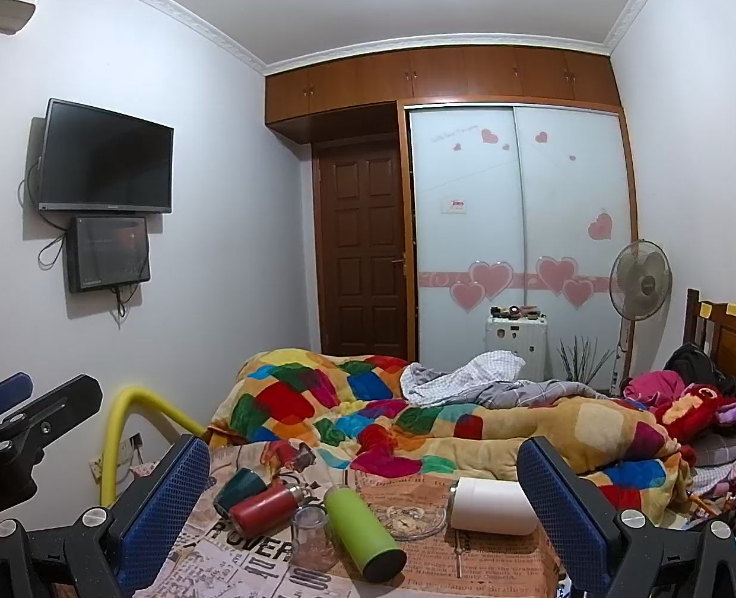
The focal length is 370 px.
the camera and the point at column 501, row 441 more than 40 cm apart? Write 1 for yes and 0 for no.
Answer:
1
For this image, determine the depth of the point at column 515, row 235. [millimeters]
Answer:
Looks like 2175 mm.
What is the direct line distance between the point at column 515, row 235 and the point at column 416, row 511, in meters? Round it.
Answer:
roughly 2.00 m
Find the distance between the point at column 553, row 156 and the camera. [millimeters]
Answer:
About 2029 mm from the camera.
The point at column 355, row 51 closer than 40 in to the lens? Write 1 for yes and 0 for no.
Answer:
0
